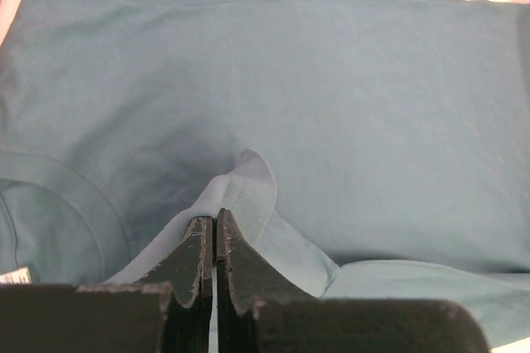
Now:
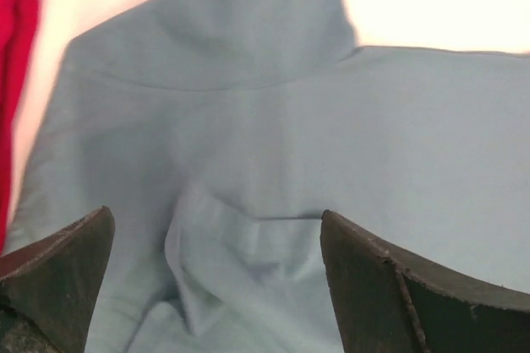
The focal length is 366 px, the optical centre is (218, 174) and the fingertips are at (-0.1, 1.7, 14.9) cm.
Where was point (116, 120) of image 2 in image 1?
[77, 19]
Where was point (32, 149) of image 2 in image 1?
[5, 37]
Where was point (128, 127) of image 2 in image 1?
[87, 25]
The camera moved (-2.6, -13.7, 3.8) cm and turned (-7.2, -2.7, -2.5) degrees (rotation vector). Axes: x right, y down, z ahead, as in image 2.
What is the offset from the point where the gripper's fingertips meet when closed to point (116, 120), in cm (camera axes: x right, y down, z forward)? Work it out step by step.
Match in image 1: (77, 19)
Lens distortion: small
Corrected for the turn = (77, 19) rotated by (7.2, 2.7, 2.5) degrees = (96, -41)
Disparity in y = -41 − 120 = -161 px
Pixels from centre = -41 − 174 = -215 px
Depth = (focal length × move down − pixels from centre × move ahead) / disparity = (366 × (-13.7) − (-215) × 3.8) / (-161) = (-5014.2 − (-817)) / (-161) = -4197.2 / (-161) = 26.1 cm
Right of the camera = (x − centre x) × depth / focal length = (116 − 218) × 26.1 / 366 = -7.3 cm
Down from the camera = (y − centre y) × depth / focal length = (120 − 174) × 26.1 / 366 = -3.9 cm
Offset = (right, down, depth) − fingertips = (-7.3, -3.9, 26.1) − (-0.1, 1.7, 14.9) = (-7.2, -5.6, 11.2) cm
Between the fingers? no
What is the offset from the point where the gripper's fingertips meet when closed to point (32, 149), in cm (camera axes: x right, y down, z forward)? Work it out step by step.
Match in image 1: (5, 37)
Lens distortion: small
Corrected for the turn = (5, 37) rotated by (7.2, 2.7, 2.5) degrees = (23, -23)
Disparity in y = -23 − 149 = -172 px
Pixels from centre = -23 − 174 = -197 px
Depth = (focal length × move down − pixels from centre × move ahead) / disparity = (366 × (-13.7) − (-197) × 3.8) / (-172) = (-5014.2 − (-748.6)) / (-172) = -4265.6 / (-172) = 24.8 cm
Right of the camera = (x − centre x) × depth / focal length = (32 − 218) × 24.8 / 366 = -12.6 cm
Down from the camera = (y − centre y) × depth / focal length = (149 − 174) × 24.8 / 366 = -1.7 cm
Offset = (right, down, depth) − fingertips = (-12.6, -1.7, 24.8) − (-0.1, 1.7, 14.9) = (-12.5, -3.4, 9.9) cm
Between the fingers? no
